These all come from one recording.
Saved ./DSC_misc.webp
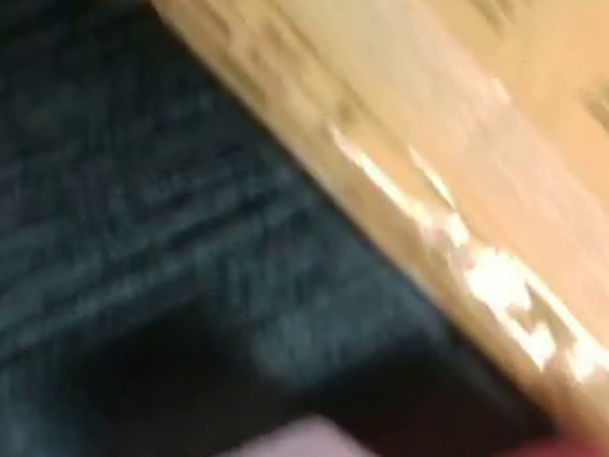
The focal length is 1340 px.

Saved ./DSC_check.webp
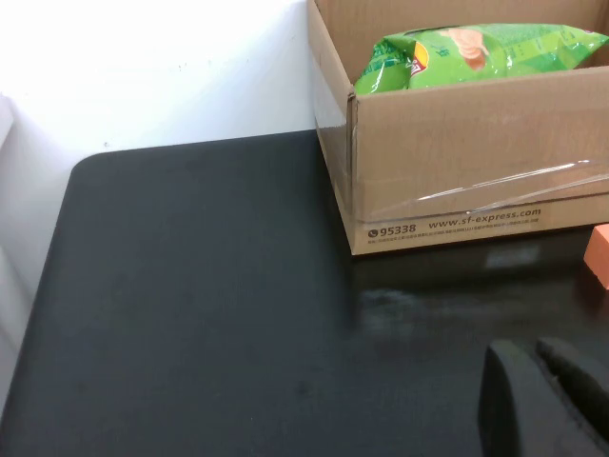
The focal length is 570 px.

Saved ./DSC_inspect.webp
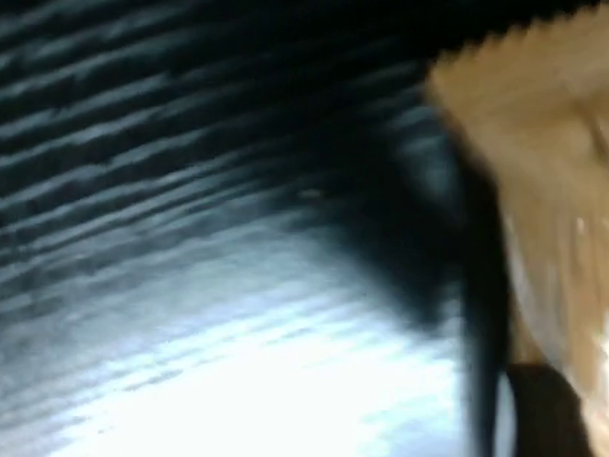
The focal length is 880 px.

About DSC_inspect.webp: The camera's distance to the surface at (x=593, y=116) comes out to eleven centimetres.
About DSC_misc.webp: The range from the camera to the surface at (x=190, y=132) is twenty centimetres.
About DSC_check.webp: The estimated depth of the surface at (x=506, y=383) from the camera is ten centimetres.
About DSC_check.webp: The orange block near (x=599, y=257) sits forty-six centimetres from the camera.
